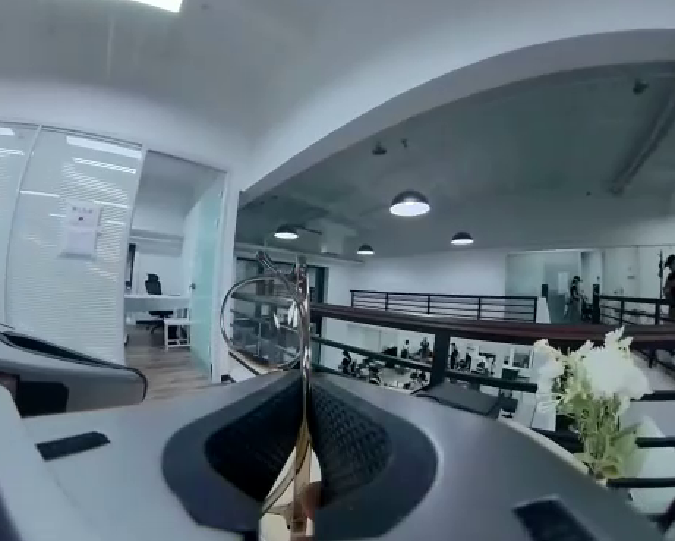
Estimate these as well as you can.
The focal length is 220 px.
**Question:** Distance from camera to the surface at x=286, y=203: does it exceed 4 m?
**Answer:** yes

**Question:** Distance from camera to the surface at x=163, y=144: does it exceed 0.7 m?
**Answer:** yes

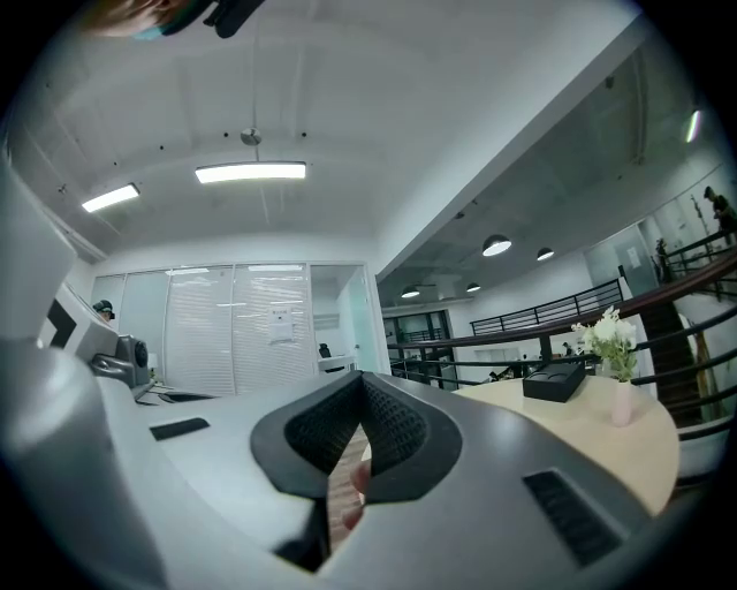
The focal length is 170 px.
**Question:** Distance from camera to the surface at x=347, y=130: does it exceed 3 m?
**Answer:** no

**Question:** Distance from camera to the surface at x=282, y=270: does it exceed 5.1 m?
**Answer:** no

